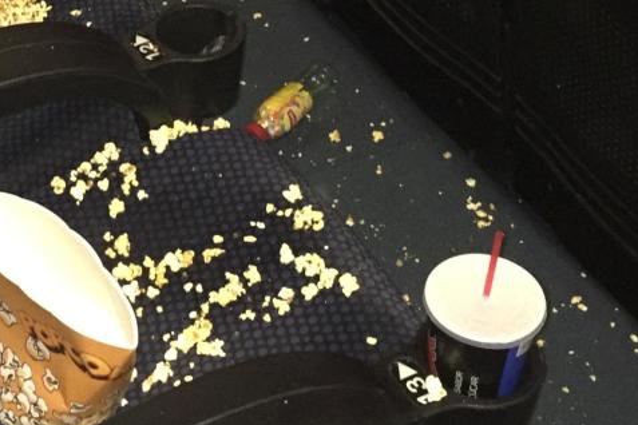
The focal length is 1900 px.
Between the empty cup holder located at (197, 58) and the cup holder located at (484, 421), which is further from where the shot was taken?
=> the empty cup holder
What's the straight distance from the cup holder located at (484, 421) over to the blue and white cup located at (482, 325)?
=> 0.08 m
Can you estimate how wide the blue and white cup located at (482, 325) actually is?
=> 0.10 m
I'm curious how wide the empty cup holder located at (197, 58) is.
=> 0.12 m
